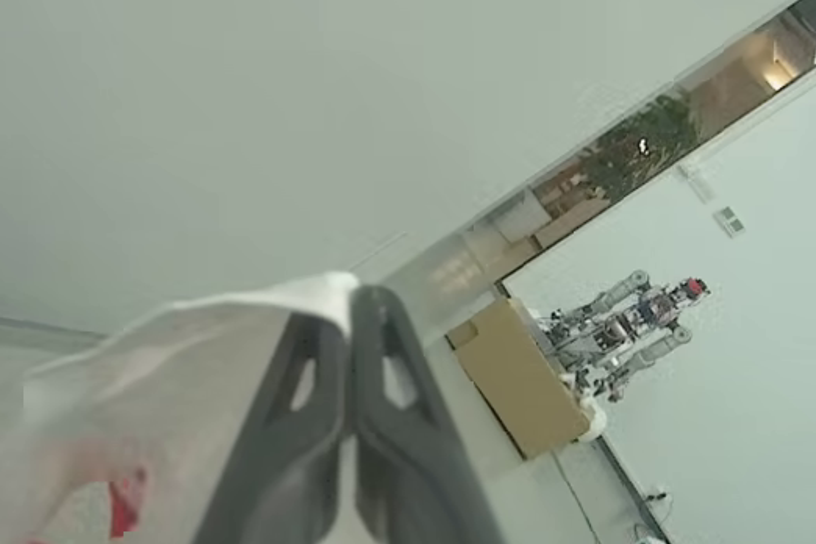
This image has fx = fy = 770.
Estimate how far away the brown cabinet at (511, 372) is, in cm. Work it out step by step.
Actual size: about 59.5 cm
Edges: (474, 318), (562, 446)
Size in pixels = sqrt((562 - 474)^2 + (446 - 318)^2) = 155 px
Depth = focal length * actual size / size in pixels = 770 * 59.5 / 155 = 295.6 cm
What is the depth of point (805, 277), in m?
3.901
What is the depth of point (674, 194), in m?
4.295
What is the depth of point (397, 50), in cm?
85.4
